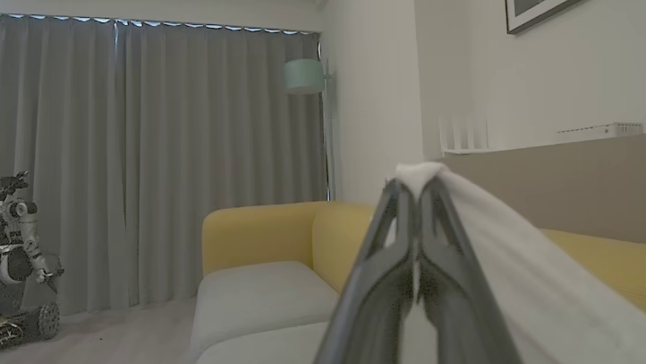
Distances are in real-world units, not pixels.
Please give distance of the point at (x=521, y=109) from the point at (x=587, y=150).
0.68 m
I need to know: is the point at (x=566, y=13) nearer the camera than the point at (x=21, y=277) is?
Yes
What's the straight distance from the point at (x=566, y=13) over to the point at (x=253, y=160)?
2.72 m
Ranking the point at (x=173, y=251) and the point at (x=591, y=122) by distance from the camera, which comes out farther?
The point at (x=173, y=251)
